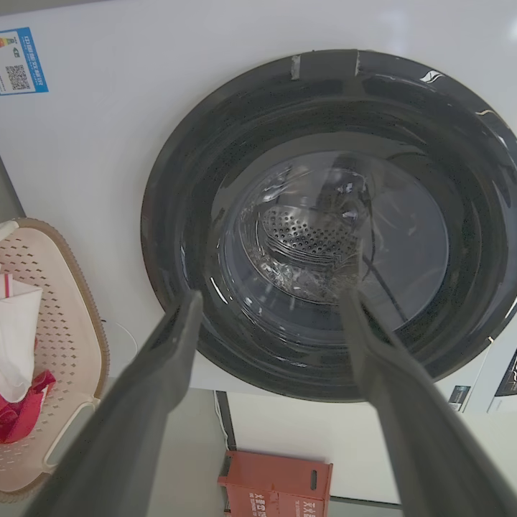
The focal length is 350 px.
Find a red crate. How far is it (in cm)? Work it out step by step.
Pixel: (277, 488)
Opposite edges: (218, 483), (329, 483)
Apparent size = 329 - 218 = 111 px
Physical size ~ 46.7 cm
Depth = focal length * physical size / apparent size = 350 * 46.7 / 111 = 147.3 cm
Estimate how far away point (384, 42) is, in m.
0.338
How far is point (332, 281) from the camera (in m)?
0.545
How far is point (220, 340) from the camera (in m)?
0.534
